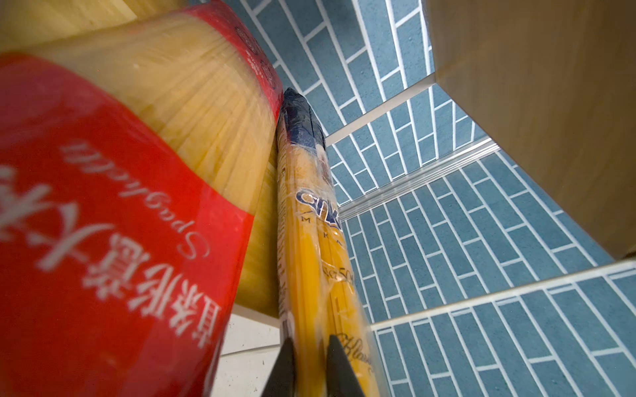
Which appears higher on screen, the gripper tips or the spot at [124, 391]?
In the camera image, the gripper tips appear higher than the spot at [124, 391].
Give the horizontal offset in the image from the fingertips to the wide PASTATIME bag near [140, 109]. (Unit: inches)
For the wide PASTATIME bag near [140, 109]: 2.1 in left.
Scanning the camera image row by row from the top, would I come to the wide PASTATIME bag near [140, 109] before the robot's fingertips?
Yes.
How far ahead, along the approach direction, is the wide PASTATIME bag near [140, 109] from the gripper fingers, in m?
Around 0.014 m to go.
